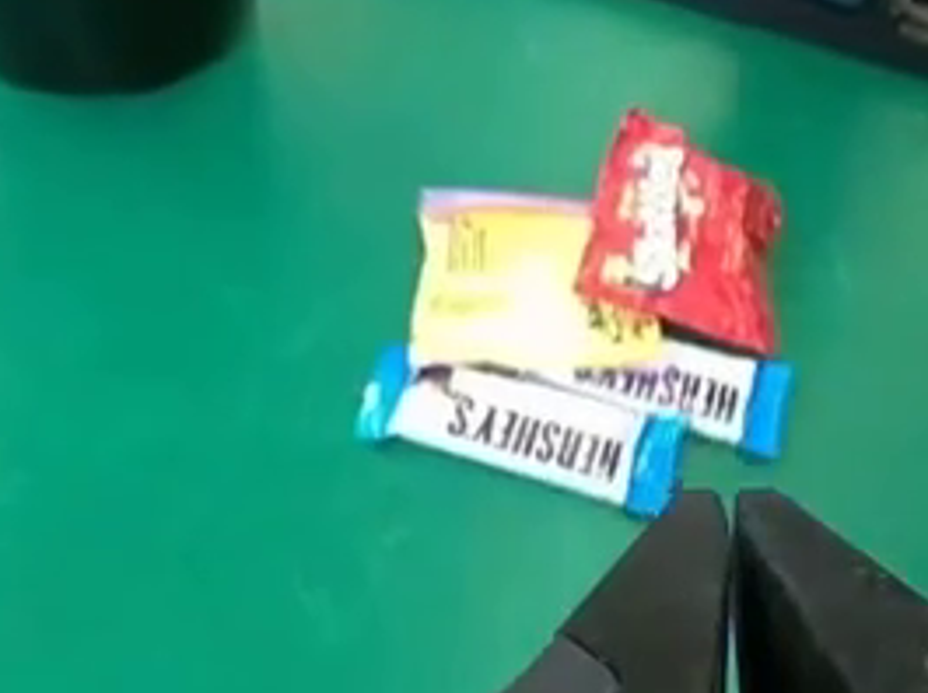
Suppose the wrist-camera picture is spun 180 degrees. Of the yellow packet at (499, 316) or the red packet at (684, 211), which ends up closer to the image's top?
the yellow packet
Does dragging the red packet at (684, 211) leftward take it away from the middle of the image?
no
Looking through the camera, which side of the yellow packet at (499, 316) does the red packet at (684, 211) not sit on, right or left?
left
